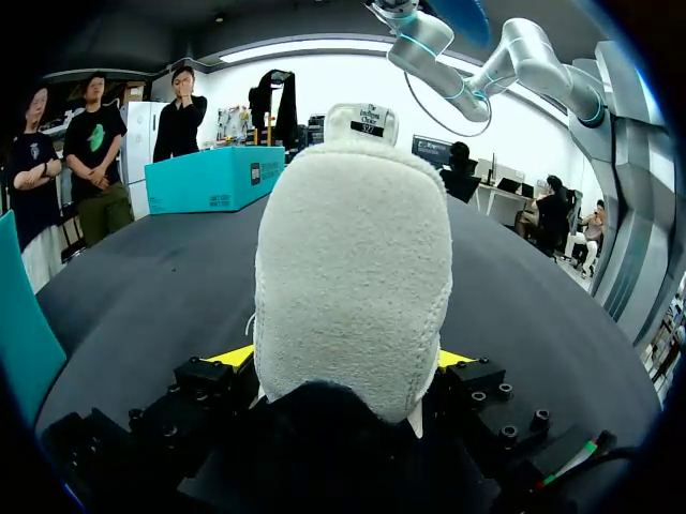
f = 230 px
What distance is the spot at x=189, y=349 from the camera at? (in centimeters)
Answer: 12.5 cm
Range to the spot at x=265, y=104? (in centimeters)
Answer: 184.2 cm
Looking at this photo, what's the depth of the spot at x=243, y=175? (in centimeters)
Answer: 44.3 cm
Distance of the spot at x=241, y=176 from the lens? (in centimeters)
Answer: 43.4 cm
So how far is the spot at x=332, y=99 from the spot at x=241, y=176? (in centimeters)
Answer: 285.3 cm
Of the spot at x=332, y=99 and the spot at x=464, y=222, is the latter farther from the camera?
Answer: No
